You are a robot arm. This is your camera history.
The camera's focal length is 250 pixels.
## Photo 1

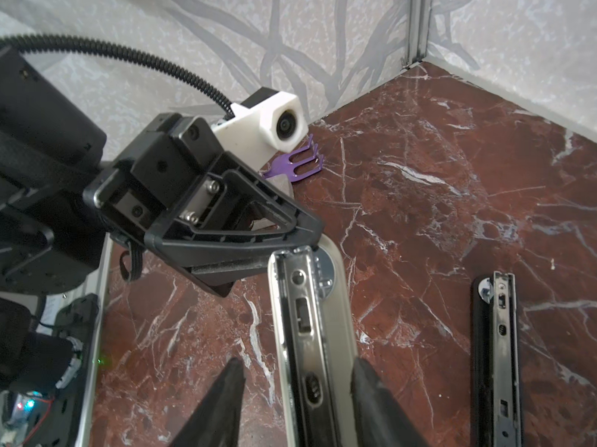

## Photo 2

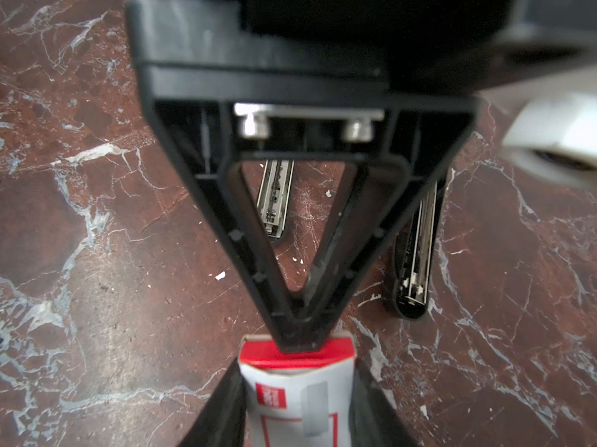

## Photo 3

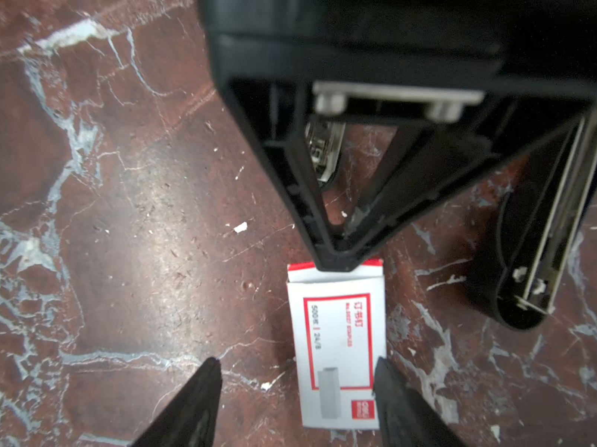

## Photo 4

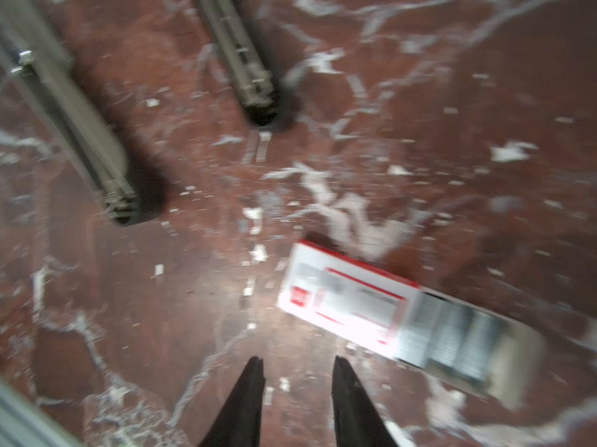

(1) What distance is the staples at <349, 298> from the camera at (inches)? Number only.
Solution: 5
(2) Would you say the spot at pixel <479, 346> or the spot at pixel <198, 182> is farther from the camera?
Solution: spot at pixel <198, 182>
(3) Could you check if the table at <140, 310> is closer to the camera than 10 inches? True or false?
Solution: True
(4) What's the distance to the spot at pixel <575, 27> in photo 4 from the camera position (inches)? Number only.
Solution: 4
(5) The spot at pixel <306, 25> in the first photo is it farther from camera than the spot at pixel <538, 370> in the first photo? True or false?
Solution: True
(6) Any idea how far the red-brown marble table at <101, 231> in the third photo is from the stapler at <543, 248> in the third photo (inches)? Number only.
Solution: 9
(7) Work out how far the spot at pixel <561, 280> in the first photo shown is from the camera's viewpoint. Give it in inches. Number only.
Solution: 10
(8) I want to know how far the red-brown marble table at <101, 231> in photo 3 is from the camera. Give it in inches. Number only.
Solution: 5
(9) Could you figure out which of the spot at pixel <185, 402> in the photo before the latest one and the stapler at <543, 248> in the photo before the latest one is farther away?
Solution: stapler at <543, 248> in the photo before the latest one
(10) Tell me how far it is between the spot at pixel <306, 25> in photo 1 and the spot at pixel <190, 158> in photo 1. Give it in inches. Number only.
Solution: 18
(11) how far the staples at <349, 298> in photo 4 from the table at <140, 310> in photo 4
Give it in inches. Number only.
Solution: 6
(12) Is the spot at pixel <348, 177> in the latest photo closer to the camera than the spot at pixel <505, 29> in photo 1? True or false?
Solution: True
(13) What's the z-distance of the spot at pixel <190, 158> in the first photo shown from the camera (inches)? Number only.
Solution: 6
